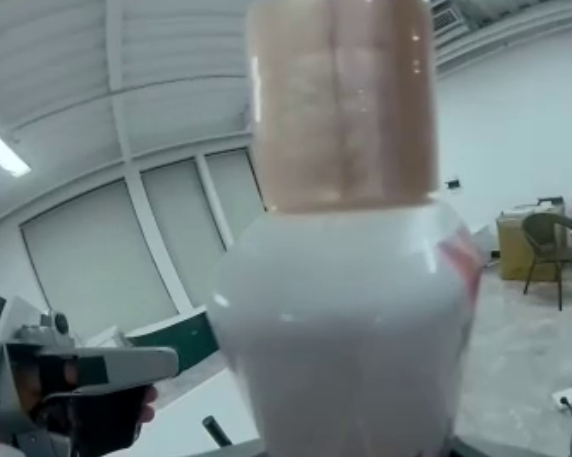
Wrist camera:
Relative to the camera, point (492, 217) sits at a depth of 2.7 metres.
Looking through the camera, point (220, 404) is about 1.0 metres away.
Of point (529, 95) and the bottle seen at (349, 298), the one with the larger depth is point (529, 95).
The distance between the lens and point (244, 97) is 3.7 metres.
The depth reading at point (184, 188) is 4.2 metres.
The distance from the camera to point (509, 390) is 0.8 metres.
